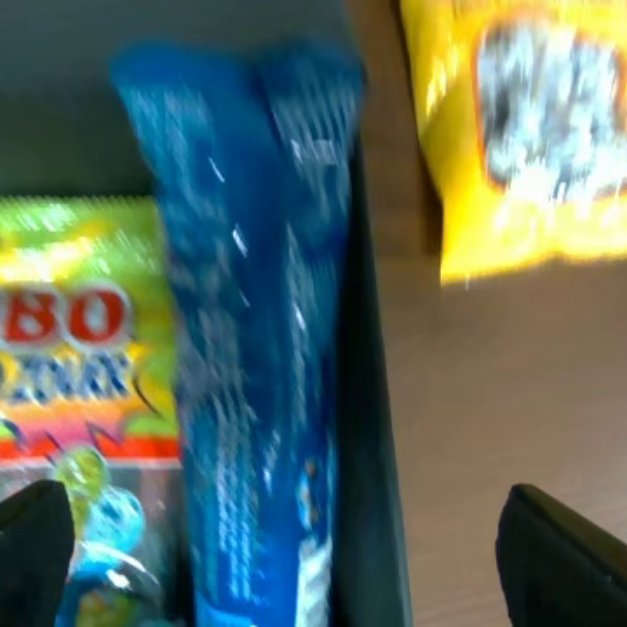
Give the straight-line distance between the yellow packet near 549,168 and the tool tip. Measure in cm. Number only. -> 18.1
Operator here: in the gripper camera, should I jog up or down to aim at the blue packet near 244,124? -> up
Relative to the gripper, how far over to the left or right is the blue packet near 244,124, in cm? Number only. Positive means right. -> -0.7
